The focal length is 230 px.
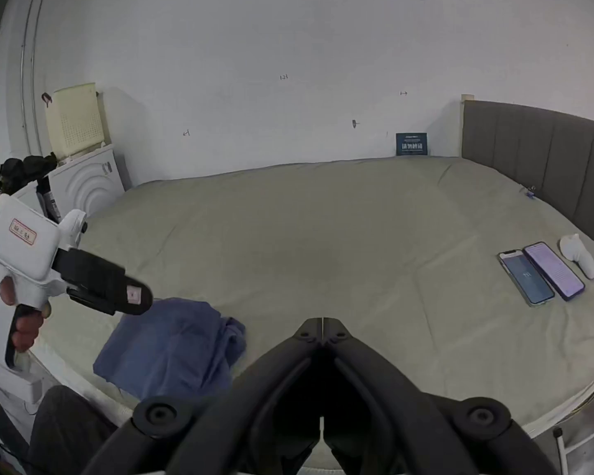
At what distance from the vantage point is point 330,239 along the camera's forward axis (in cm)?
51.2

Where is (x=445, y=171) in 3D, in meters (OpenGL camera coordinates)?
(0.573, 0.252, -0.755)

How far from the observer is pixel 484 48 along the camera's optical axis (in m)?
0.660

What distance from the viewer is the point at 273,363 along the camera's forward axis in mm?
75

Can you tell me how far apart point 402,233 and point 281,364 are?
476 millimetres

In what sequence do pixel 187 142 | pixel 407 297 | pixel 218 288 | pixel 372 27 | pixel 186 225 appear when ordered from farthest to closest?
pixel 187 142, pixel 372 27, pixel 186 225, pixel 218 288, pixel 407 297

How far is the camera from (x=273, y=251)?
0.508 m

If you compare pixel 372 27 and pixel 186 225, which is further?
pixel 372 27

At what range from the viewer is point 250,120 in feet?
3.681

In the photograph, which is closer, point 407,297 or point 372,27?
point 407,297

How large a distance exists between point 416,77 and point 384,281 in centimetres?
108.0

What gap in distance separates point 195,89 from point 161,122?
323 mm

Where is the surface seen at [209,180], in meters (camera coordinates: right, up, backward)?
(-0.450, 0.278, -1.114)

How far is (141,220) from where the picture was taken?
791mm

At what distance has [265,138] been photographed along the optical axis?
116.3 centimetres

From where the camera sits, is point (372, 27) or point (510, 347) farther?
point (372, 27)

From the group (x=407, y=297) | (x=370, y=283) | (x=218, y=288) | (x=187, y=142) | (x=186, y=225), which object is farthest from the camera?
(x=187, y=142)

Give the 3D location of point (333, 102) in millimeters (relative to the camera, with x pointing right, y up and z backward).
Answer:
(168, 666, -1017)

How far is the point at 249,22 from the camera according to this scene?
2.733ft

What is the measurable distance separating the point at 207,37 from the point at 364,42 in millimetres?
837

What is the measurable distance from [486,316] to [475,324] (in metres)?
0.026

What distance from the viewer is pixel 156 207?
34.63 inches

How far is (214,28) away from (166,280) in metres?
1.268
